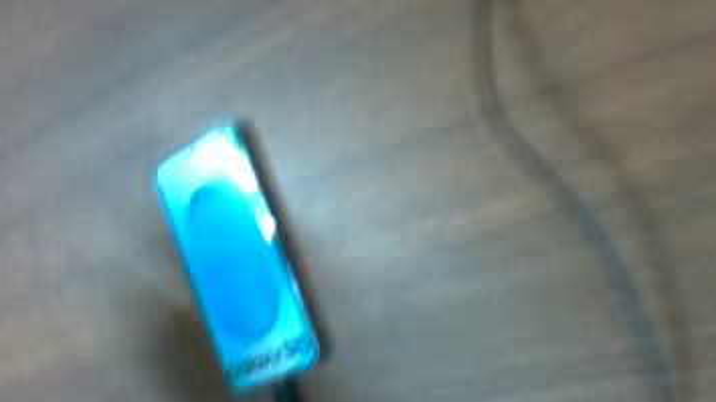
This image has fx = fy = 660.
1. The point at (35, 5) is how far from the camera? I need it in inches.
About 19 inches
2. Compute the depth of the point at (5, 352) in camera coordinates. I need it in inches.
About 20 inches
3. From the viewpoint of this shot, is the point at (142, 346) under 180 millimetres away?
No
